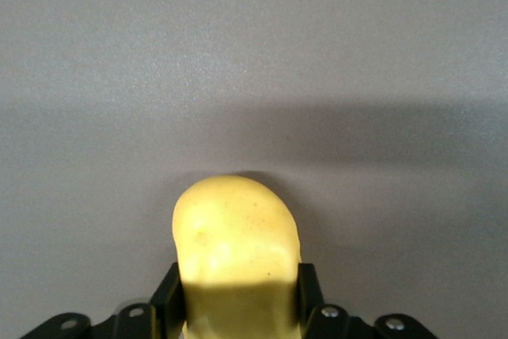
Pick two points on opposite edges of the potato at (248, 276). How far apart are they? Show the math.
Real size ≈ 4.6 cm
Opposite edges: (182, 284), (298, 271)
Apparent size = sqrt((298 - 182)^2 + (284 - 271)^2) = 117 px
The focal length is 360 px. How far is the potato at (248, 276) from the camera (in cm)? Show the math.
Depth = focal length * real size / apparent size = 360 * 4.6 / 117 = 14.2 cm
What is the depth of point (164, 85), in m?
0.162
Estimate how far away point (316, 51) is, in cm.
15.5
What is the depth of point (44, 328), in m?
0.106
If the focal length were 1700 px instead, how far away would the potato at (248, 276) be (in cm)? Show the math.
Depth = focal length * real size / apparent size = 1700 * 4.6 / 117 = 66.8 cm
